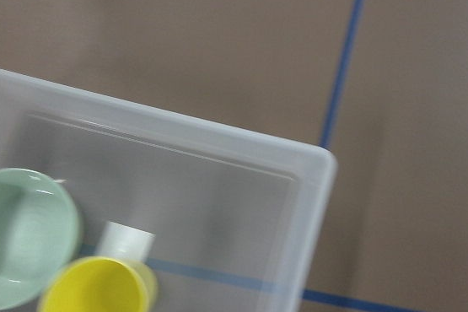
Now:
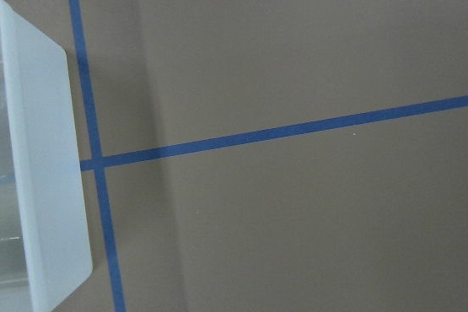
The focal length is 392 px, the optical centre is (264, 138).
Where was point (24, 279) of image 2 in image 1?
out of view
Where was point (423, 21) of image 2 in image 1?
out of view
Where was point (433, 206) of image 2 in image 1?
out of view
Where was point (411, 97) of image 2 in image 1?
out of view
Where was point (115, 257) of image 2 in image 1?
out of view
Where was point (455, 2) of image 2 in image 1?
out of view
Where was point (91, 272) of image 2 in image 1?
out of view
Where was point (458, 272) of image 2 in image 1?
out of view
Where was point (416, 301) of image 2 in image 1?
out of view
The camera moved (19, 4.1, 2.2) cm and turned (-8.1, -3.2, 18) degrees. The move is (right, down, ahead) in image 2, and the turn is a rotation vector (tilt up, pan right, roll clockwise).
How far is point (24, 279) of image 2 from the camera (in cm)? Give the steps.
Same point in image 1: out of view, so can't triangulate
Depth ≈ 36.3 cm
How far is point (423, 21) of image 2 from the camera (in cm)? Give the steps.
Same point in image 1: out of view, so can't triangulate
Depth ≈ 37.1 cm
